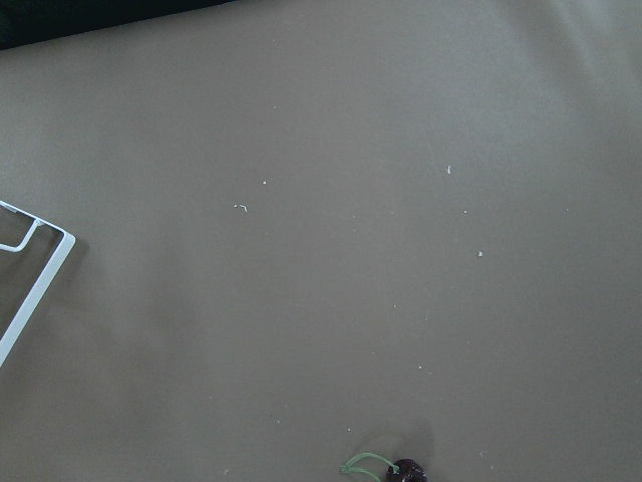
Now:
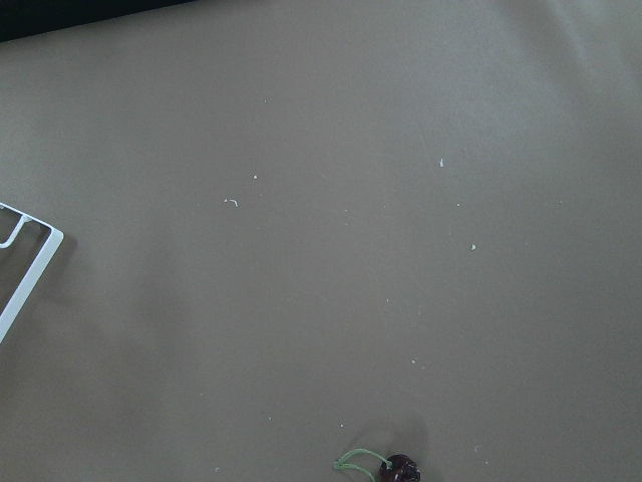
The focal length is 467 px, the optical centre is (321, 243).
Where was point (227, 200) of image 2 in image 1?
[236, 205]
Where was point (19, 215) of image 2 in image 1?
[32, 219]
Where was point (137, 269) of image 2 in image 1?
[148, 274]
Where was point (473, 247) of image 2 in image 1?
[480, 254]
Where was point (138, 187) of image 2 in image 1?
[149, 192]
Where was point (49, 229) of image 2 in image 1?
[61, 233]
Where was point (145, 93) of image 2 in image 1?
[156, 99]
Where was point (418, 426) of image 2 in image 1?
[425, 431]
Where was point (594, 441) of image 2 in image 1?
[598, 447]
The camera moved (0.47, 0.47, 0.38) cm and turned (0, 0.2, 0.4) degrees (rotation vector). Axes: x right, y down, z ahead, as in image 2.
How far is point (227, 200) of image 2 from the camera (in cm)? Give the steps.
Same point in image 1: (236, 205)
Lens distortion: small
Corrected for the turn = (236, 205) rotated by (0, -0.2, -0.4) degrees = (234, 206)
Parallax in x = 234 - 227 = 7 px, too small to triangulate
Depth by eye ≈ 35.8 cm
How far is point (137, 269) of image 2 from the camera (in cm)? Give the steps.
Same point in image 1: (148, 274)
Lens distortion: small
Corrected for the turn = (148, 274) rotated by (0, -0.2, -0.4) degrees = (146, 275)
Parallax in x = 146 - 137 = 9 px, too small to triangulate
Depth by eye ≈ 34.2 cm
